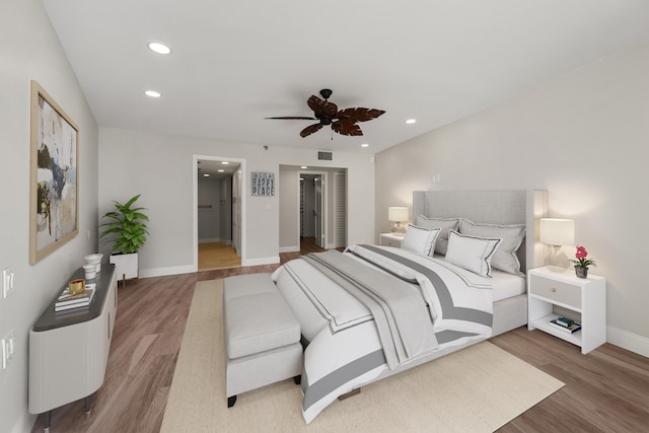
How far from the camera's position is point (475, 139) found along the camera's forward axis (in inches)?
140

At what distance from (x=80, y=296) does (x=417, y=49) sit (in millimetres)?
3091

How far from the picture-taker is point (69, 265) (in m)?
2.28

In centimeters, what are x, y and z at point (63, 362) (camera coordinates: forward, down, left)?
(140, 81, 145)

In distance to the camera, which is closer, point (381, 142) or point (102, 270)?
point (102, 270)

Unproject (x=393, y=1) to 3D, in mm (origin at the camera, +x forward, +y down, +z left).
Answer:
(1594, -1365, -441)

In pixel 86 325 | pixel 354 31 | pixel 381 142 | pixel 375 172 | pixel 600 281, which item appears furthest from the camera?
pixel 375 172

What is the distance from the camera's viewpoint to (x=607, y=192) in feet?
7.63

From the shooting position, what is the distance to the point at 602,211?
2361 millimetres

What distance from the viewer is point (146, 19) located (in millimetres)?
1732

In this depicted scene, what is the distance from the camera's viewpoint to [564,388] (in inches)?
70.2

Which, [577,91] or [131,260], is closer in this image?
[577,91]

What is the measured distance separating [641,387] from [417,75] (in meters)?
3.01

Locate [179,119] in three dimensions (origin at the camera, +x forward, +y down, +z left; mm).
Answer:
(3656, -1418, 2105)

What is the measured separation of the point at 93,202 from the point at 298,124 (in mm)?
3183

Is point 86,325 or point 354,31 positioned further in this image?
point 354,31

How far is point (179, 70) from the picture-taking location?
7.77 feet

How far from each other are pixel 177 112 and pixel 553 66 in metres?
4.27

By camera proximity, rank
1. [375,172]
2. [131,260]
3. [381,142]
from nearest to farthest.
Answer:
[131,260] → [381,142] → [375,172]

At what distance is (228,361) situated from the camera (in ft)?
5.25

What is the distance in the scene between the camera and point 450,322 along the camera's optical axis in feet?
6.61

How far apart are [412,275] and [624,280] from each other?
6.26 feet

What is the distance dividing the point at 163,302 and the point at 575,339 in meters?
4.49
